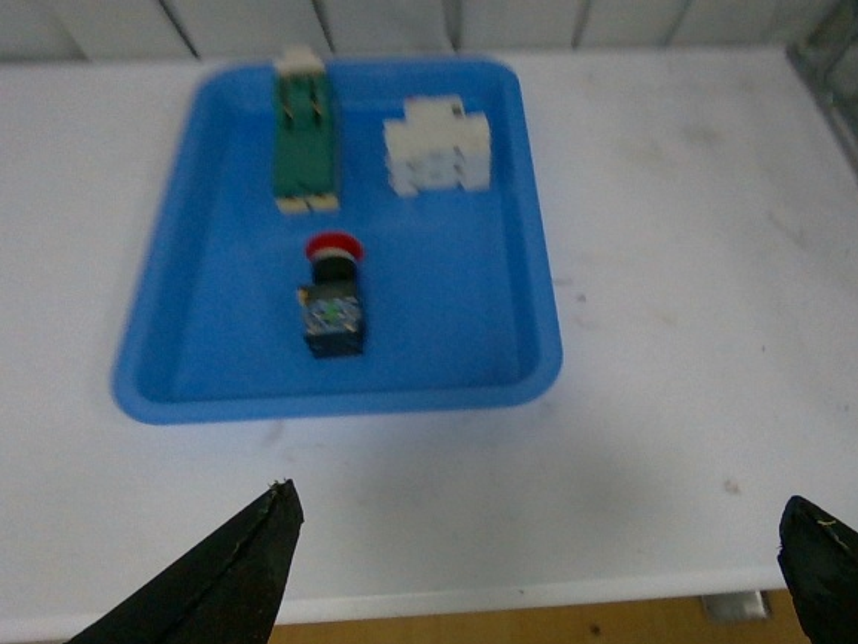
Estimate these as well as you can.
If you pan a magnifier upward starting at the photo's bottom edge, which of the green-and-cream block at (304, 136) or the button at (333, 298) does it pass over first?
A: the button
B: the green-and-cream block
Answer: A: the button
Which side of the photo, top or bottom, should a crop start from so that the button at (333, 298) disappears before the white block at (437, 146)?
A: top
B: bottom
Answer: B: bottom
